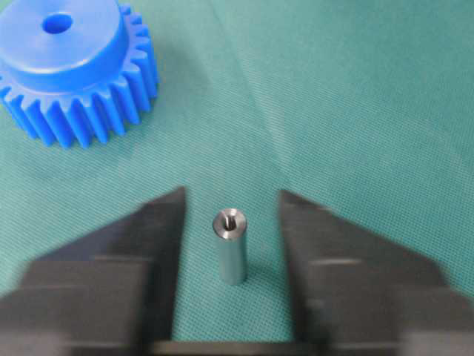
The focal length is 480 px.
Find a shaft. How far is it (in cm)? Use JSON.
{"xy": [232, 248], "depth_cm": 16.7}
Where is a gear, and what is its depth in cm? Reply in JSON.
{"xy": [75, 67], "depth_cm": 20.7}
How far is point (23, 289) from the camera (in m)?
0.084
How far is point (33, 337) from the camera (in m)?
0.078
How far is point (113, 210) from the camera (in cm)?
22.0
